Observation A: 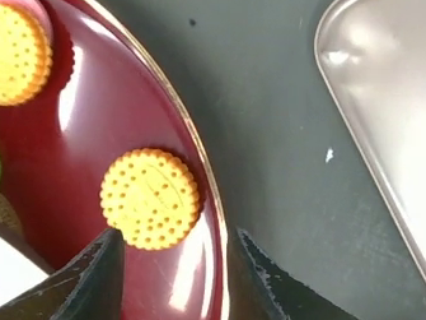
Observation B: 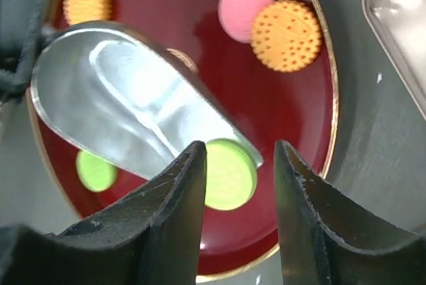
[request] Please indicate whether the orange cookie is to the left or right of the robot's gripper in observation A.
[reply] Left
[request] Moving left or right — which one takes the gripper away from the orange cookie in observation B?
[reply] Left
